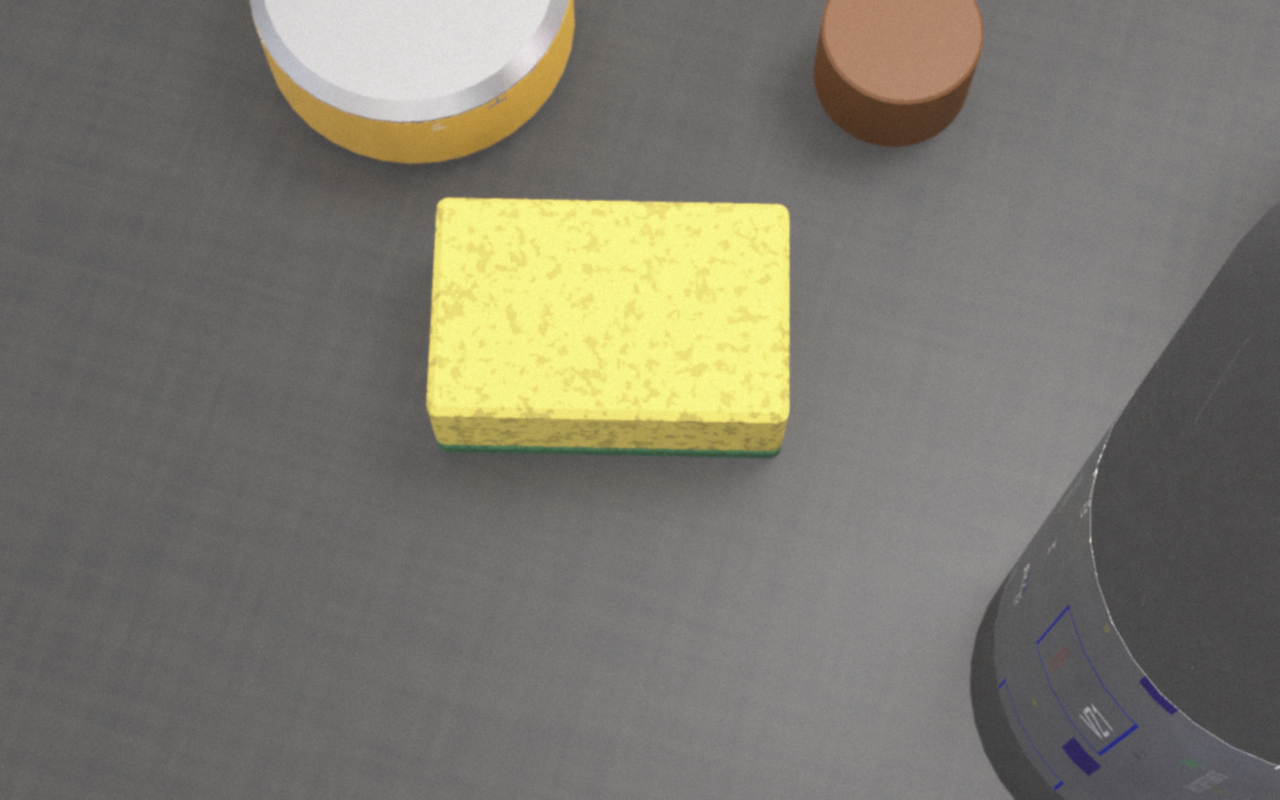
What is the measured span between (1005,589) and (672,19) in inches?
7.58

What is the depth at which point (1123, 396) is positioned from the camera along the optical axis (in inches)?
22.79

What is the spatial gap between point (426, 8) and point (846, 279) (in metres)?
0.131

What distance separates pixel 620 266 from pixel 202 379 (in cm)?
11.6

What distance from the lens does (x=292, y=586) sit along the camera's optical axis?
0.563m

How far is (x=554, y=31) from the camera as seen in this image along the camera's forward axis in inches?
22.67

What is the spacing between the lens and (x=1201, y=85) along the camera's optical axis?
1.989 ft

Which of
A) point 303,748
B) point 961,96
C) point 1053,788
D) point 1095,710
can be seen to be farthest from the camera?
point 961,96

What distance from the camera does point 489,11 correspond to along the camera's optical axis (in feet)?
1.883

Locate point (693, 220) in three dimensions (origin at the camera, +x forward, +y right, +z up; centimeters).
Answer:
(55.7, 1.3, 4.5)

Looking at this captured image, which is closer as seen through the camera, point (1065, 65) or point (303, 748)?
point (303, 748)

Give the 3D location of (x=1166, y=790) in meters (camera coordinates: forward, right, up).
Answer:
(0.448, 0.107, -0.079)

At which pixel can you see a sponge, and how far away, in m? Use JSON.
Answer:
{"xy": [610, 328], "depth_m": 0.548}

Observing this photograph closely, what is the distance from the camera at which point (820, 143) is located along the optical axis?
60.1 centimetres

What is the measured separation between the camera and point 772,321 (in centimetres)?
54.9

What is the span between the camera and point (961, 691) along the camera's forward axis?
55.5 cm

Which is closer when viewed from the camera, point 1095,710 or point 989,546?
point 1095,710

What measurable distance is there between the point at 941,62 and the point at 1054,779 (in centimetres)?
19.0
